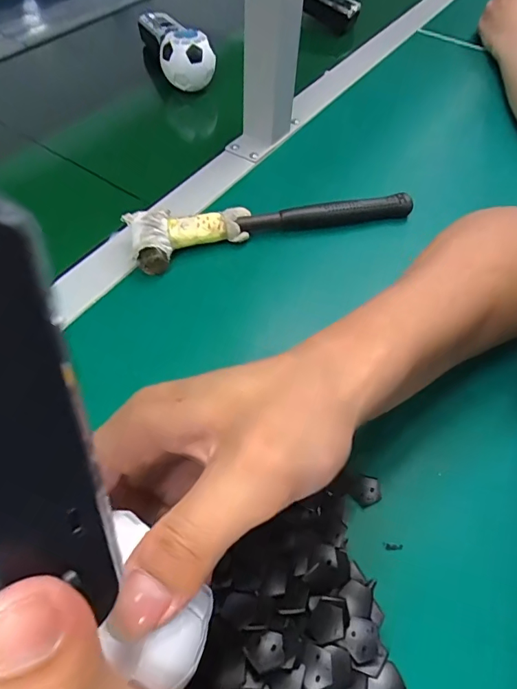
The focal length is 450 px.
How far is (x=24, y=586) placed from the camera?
0.091 metres

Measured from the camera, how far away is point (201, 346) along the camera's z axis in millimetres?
437

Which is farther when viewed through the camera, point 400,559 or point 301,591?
point 400,559

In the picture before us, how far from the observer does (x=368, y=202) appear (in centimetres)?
40.6

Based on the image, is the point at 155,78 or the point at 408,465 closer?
the point at 408,465

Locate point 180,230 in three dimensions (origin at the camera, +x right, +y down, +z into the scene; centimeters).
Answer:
(-6.4, -9.3, 36.8)

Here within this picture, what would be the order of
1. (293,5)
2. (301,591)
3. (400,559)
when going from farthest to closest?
1. (293,5)
2. (400,559)
3. (301,591)

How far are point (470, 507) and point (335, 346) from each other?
0.538ft

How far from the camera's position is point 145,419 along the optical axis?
15.6cm

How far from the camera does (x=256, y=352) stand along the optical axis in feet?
1.518

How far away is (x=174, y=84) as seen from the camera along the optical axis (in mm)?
534

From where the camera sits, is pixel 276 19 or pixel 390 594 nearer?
pixel 390 594

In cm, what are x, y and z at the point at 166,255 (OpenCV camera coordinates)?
(-7.5, -7.2, 36.1)

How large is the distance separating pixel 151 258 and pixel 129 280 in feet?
0.105

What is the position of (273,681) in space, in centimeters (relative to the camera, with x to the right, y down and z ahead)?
(0.7, 15.9, 21.2)

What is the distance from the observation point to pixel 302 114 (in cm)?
62.4

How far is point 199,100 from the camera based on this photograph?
1.790 feet

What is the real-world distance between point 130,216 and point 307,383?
269mm

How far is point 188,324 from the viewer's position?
42.2 cm

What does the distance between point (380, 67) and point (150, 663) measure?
669mm

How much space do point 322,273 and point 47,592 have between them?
1.257 ft

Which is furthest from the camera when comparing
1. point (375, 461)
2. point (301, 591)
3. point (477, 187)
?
point (477, 187)
